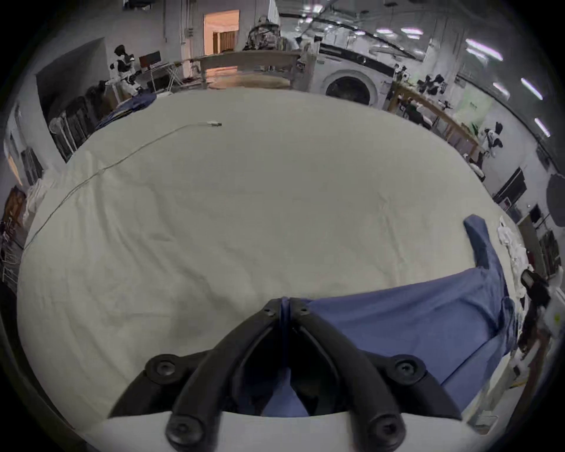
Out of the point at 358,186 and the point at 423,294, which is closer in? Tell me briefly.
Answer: Closer: the point at 423,294
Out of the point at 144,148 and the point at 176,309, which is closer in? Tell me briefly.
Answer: Closer: the point at 176,309
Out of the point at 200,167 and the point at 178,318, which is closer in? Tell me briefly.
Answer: Closer: the point at 178,318
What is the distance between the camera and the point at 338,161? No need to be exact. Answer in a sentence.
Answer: I'd estimate 0.27 metres.
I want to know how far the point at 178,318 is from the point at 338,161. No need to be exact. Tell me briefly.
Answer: Roughly 0.32 metres in a straight line.
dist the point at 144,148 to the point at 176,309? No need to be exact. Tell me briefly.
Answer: Around 0.33 metres.
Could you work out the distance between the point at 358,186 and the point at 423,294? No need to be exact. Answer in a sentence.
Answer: It comes to 0.18 metres.
